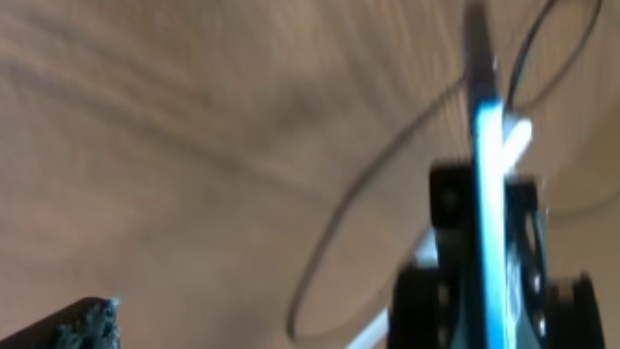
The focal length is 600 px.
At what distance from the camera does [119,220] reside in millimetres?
348

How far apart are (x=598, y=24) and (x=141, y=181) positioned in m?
0.614

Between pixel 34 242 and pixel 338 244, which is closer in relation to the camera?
pixel 34 242

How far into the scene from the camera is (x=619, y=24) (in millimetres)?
768

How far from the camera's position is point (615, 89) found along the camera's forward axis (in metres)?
0.961

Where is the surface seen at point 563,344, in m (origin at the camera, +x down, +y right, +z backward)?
(0.080, 0.118, -0.273)

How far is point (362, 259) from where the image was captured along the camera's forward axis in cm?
61.3

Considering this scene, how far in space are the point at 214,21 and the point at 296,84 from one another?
0.084 m

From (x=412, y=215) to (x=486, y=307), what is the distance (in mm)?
415

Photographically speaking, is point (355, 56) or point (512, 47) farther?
point (512, 47)

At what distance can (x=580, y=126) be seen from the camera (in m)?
0.923

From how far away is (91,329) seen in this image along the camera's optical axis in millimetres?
87

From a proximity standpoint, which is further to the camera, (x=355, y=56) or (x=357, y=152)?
(x=357, y=152)

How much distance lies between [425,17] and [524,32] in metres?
0.191

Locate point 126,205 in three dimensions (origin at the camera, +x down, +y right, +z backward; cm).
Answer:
(1.6, -9.6, -34.5)

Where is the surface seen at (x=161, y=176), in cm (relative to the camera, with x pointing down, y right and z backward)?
(0.0, -8.0, -35.0)

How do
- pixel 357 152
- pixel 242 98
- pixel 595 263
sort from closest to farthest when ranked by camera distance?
pixel 242 98 < pixel 357 152 < pixel 595 263

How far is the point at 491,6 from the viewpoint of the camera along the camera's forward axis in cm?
49.0

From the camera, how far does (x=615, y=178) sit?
98.0 cm

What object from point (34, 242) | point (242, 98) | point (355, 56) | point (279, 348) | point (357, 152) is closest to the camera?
point (34, 242)

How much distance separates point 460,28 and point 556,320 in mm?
270

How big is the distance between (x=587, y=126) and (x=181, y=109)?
32.85 inches

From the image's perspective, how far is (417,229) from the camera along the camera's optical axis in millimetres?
675
